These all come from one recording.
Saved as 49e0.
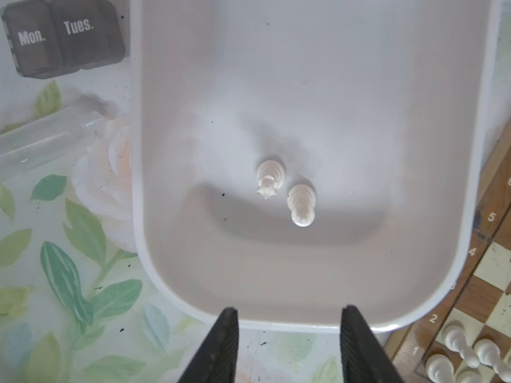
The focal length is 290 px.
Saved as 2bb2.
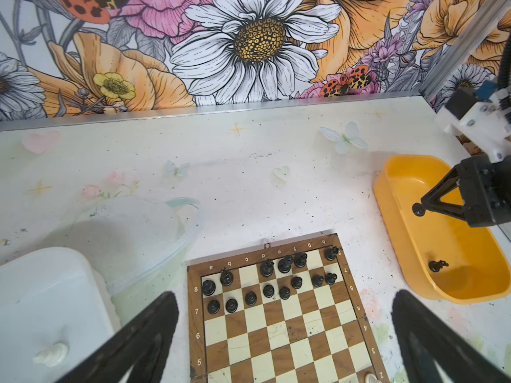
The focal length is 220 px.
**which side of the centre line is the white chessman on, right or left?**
left

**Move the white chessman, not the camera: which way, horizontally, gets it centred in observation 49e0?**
left

